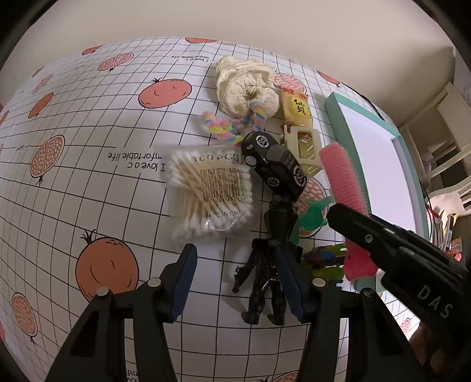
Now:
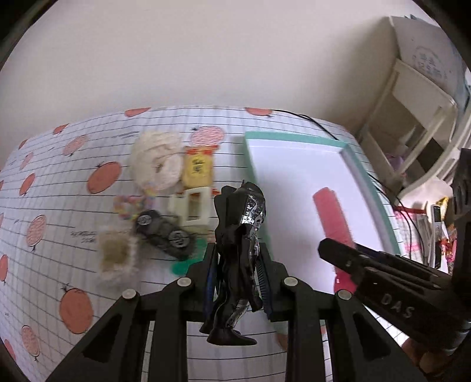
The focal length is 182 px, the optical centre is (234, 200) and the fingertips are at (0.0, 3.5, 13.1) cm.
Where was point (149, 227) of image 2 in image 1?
[267, 153]
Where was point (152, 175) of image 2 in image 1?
[246, 100]
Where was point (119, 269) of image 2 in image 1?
[230, 209]
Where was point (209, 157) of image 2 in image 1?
[305, 101]
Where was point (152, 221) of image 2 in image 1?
[270, 147]
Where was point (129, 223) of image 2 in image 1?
[232, 145]
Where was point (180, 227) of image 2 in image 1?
[298, 163]
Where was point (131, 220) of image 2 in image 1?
[234, 142]
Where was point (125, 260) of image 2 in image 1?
[239, 195]
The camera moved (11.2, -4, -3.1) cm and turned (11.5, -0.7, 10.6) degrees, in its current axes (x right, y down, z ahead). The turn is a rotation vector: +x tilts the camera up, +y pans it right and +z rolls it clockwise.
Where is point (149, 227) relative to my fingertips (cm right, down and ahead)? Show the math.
In image 1: (267, 153)
Lens distortion: too large to triangulate
Depth by eye: about 17.2 cm
Right of the camera: about -8.9 cm
Down from the camera: about 2.8 cm
Offset = (right, down, depth) - fingertips = (-8.9, 2.8, 17.2) - (0.0, 3.5, 13.1) = (-8.9, -0.7, 4.1) cm
Would the fingertips close on that exact spot? no
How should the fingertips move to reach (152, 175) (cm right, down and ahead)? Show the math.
In image 1: (246, 100)
Lens distortion: too large to triangulate
Depth by eye: about 23.6 cm
Right of the camera: about -11.6 cm
Down from the camera: about -3.5 cm
Offset = (right, down, depth) - fingertips = (-11.6, -3.5, 23.6) - (0.0, 3.5, 13.1) = (-11.6, -7.0, 10.5) cm
Would the fingertips close on that exact spot? no
